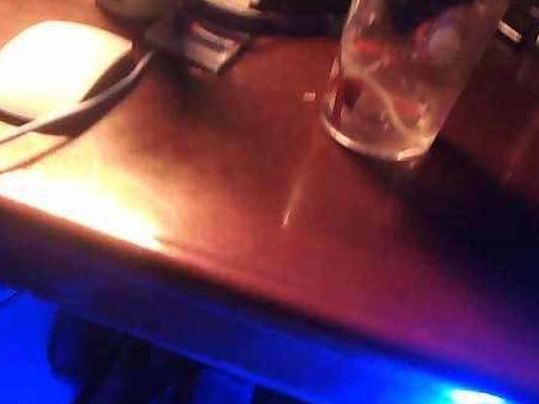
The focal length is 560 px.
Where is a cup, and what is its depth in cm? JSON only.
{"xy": [413, 44], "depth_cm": 29.6}
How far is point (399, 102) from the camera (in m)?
0.318
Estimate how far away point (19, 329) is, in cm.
113.4
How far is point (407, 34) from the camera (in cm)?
29.5
